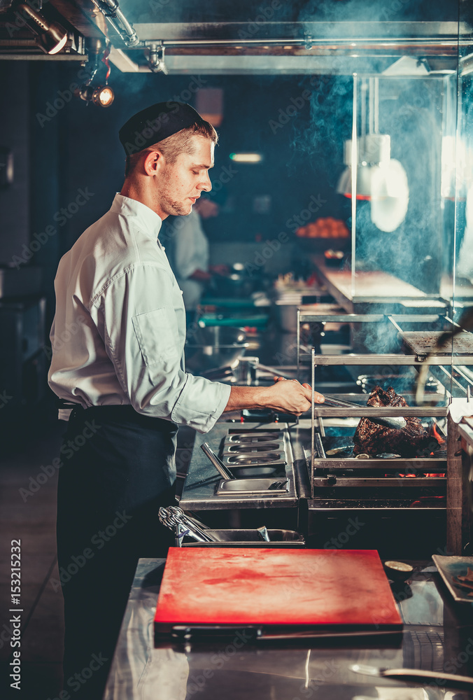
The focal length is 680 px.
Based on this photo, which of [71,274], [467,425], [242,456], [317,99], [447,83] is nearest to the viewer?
[467,425]

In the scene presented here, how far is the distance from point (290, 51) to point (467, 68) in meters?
0.77

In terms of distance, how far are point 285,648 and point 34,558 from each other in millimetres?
2607

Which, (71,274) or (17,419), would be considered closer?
(71,274)

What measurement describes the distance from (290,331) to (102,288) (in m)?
4.02

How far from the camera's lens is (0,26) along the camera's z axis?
2.73m

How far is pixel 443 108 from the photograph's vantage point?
352 cm

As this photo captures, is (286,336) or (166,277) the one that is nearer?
(166,277)

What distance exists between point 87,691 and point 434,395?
1.65m

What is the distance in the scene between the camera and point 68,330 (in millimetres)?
1883

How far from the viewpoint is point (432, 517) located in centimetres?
195

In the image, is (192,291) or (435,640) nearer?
(435,640)

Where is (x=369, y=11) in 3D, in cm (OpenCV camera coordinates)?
(54, -139, 279)

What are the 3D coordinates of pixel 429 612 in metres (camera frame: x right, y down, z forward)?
(0.40, 0.55, 1.42)

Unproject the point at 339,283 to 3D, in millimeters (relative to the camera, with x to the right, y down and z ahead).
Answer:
(689, -446, 4535)

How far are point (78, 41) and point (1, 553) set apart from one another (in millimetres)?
2532

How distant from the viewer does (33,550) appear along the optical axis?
362cm

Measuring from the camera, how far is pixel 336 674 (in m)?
1.20

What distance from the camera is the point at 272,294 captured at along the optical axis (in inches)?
269

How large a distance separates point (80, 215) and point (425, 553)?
6.23m

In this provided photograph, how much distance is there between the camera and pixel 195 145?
1948 millimetres

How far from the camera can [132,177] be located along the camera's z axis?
76.8 inches

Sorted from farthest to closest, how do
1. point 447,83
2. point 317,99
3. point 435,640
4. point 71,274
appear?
1. point 317,99
2. point 447,83
3. point 71,274
4. point 435,640
